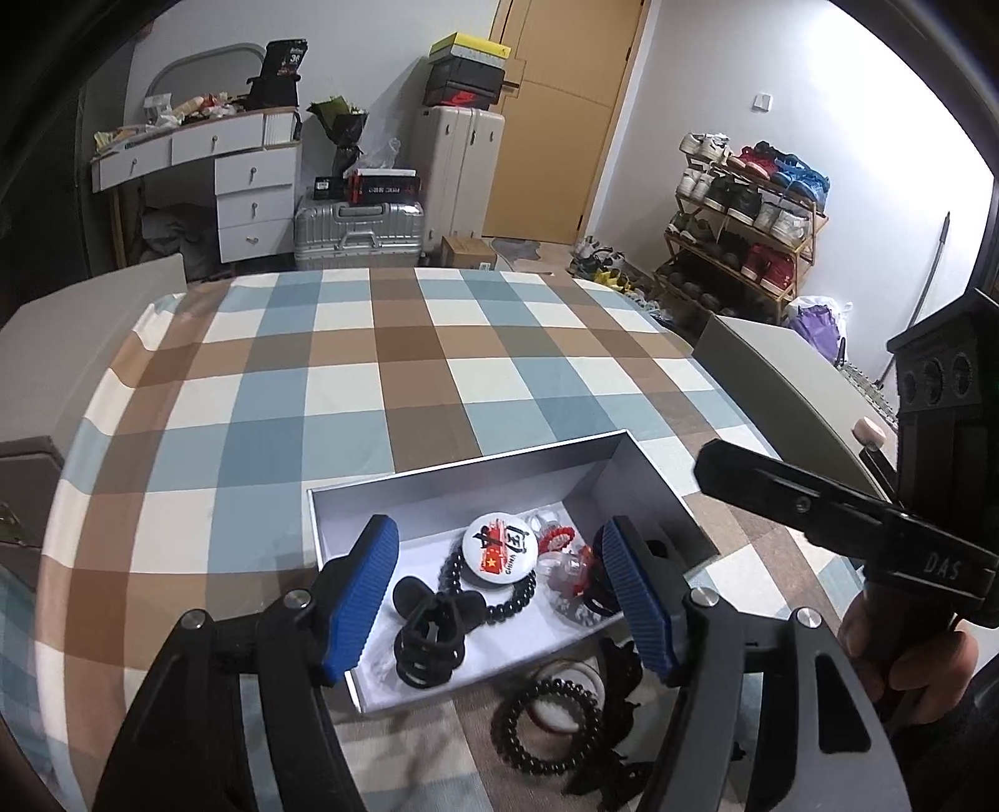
Input: Is the round pin badge too wide for the jaws at an opening of 0.02 m? Format: JSON
Output: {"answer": true}
Input: Could you work out how the grey open box seen at 475,481 must move to reach the round pin badge seen at 501,548, in terms of the camera's left/right, up/down and forward/back? (in metres) Count right and up and forward as positive. Format: JSON
Output: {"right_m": 0.013, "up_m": -0.039, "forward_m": 0.009}
